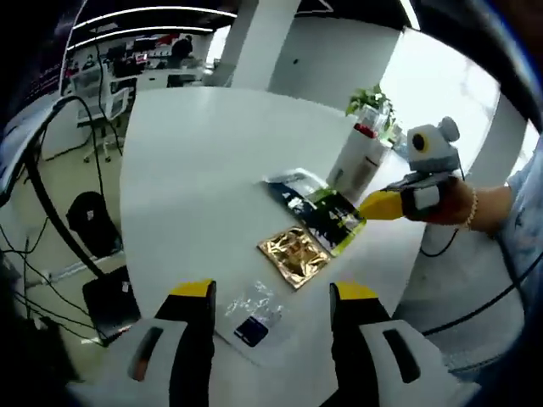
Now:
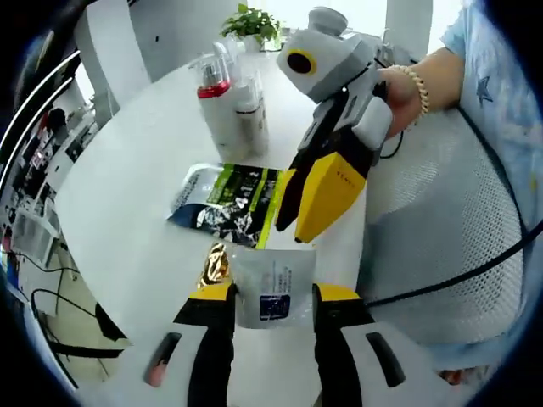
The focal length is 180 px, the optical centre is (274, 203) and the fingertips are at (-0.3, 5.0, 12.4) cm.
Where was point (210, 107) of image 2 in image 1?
[356, 140]
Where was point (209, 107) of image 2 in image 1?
[356, 139]
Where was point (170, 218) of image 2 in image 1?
[264, 183]
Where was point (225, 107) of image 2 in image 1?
[363, 148]
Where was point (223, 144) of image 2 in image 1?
[342, 171]
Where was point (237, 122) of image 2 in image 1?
[361, 165]
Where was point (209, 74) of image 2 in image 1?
[371, 119]
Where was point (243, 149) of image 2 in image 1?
[347, 187]
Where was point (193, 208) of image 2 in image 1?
[292, 192]
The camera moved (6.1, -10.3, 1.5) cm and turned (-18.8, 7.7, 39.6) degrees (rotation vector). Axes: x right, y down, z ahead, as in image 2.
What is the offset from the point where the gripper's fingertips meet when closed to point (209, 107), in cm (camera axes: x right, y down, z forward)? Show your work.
In image 1: (356, 139)
Lens distortion: significant, but it mostly cancels in the depth
Corrected for the turn = (356, 139) rotated by (18.8, -7.7, -39.6) degrees = (253, 28)
Shift in y = 28 − 107 = -79 px
Pixels from centre = 28 − 203 = -175 px
Depth = (focal length × move down − pixels from centre × move ahead) / shift = (180 × (-10.3) − (-175) × 1.5) / (-79) = (-1854 − (-262.5)) / (-79) = -1591.5 / (-79) = 20.1 cm
Right of the camera ≈ -8.5 cm
Down from the camera ≈ -12.6 cm
From the fingertips = (right, down, depth) − fingertips = (-8.5, -12.6, 20.1) − (-0.3, 5.0, 12.4) = (-8.2, -17.6, 7.7) cm
Between the fingers? no
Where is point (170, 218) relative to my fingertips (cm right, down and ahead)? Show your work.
In image 1: (264, 183)
Lens distortion: significant, but it mostly cancels in the depth
Corrected for the turn = (264, 183) rotated by (18.8, -7.7, -39.6) degrees = (206, 144)
Shift in y = 144 − 218 = -74 px
Pixels from centre = 144 − 203 = -59 px
Depth = (focal length × move down − pixels from centre × move ahead) / shift = (180 × (-10.3) − (-59) × 1.5) / (-74) = (-1854 − (-88.5)) / (-74) = -1765.5 / (-74) = 23.9 cm
Right of the camera ≈ -15.8 cm
Down from the camera ≈ 2.2 cm
From the fingertips = (right, down, depth) − fingertips = (-15.8, 2.2, 23.9) − (-0.3, 5.0, 12.4) = (-15.5, -2.8, 11.5) cm
Between the fingers? no
